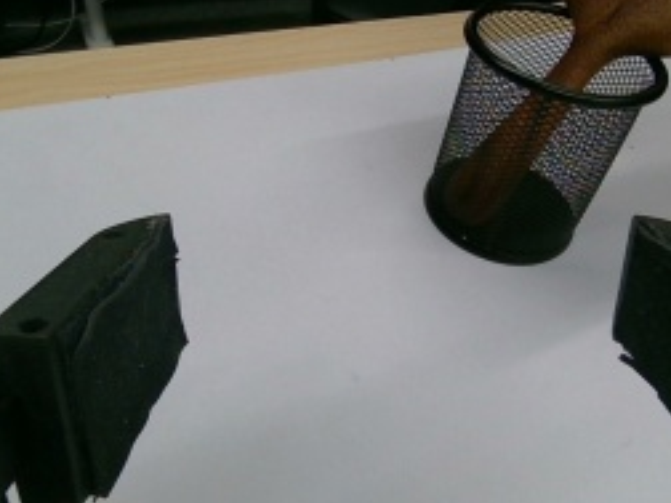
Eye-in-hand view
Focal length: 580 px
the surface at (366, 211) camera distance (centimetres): 30.6
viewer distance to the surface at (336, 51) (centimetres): 46.1
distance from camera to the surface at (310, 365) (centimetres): 23.6
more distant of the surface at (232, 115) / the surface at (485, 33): surface at (232, 115)
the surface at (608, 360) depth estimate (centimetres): 25.5
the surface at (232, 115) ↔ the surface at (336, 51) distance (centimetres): 14.6
